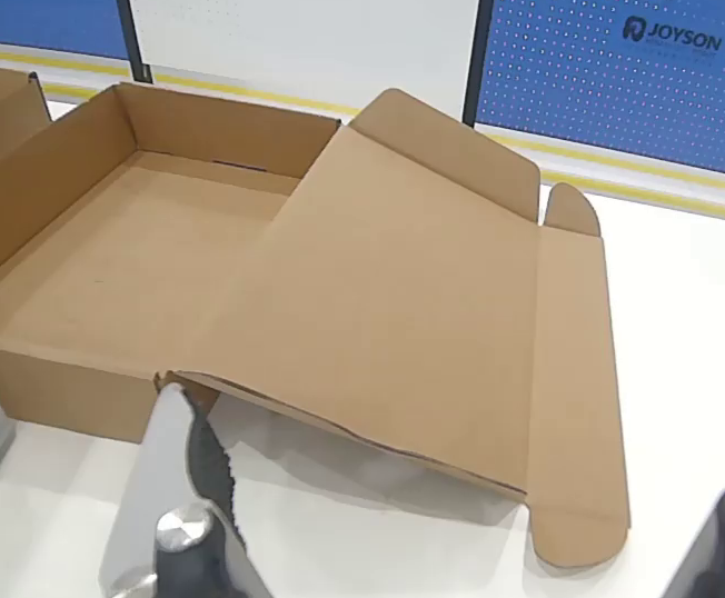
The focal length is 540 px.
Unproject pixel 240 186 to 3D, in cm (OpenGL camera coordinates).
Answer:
(-11.1, 10.4, -54.8)

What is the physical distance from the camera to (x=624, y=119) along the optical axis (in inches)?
87.88

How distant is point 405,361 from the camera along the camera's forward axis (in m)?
0.325

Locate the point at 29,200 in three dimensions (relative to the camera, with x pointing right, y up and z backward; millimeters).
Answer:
(-256, 75, -473)

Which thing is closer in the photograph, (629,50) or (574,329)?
(574,329)

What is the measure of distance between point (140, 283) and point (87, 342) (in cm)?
6.4

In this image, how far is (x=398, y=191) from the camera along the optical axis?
1.513 feet

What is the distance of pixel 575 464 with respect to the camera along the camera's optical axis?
1.009ft

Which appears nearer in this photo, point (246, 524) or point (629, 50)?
point (246, 524)

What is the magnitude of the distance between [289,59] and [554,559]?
2.556 meters

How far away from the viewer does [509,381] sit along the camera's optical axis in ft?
1.124

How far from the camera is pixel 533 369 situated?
1.196 feet

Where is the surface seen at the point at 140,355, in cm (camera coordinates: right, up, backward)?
(-14.5, -3.9, -38.4)

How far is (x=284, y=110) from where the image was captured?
0.524 m

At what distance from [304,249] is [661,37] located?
225.9cm

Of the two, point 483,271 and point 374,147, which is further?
point 374,147

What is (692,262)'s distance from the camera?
481 millimetres

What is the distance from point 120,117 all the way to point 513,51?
2.035m

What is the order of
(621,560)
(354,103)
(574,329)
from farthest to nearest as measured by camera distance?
(354,103) > (574,329) > (621,560)

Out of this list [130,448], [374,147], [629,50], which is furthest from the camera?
[629,50]

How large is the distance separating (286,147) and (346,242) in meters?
0.192

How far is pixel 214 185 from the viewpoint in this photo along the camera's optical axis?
0.546 meters

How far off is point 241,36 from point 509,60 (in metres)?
1.135
